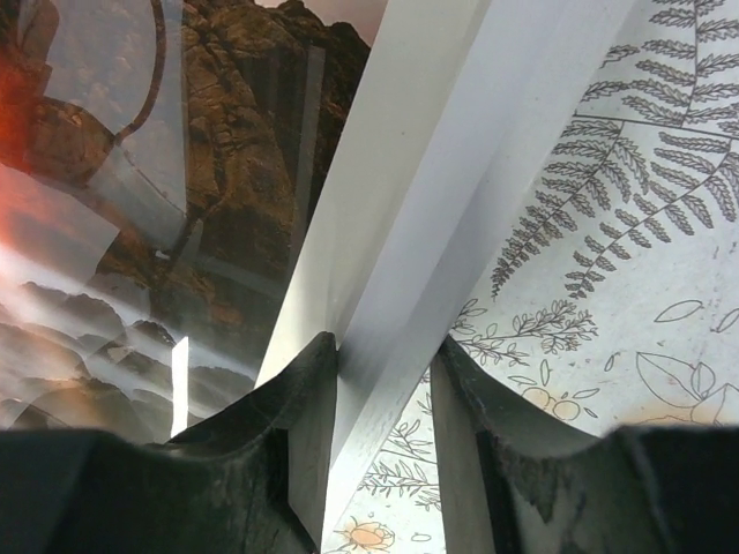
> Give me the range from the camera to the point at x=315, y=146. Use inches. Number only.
5.4
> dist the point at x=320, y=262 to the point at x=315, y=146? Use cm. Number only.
3.3
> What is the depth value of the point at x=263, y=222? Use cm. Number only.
15.0
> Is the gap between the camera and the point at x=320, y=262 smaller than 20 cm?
yes
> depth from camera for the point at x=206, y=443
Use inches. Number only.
2.8
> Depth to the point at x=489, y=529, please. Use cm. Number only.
6.8
